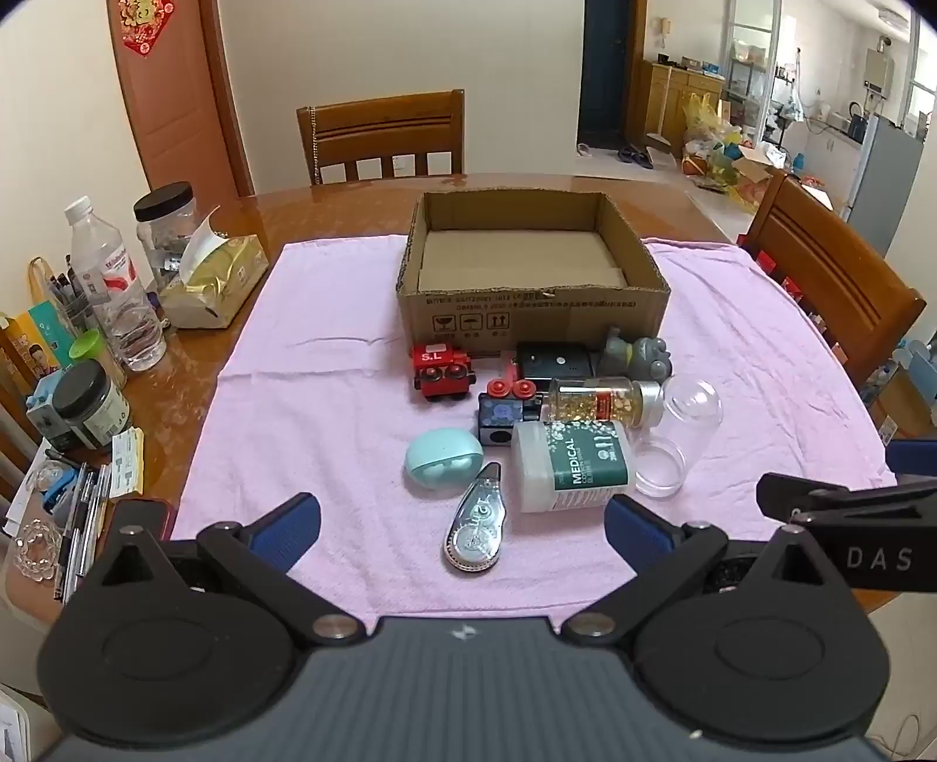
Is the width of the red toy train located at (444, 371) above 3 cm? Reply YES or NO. YES
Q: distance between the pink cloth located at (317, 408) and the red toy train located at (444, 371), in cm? 12.0 cm
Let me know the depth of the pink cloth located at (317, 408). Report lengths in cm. 37.8 cm
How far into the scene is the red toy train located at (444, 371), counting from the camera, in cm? 36.9 cm
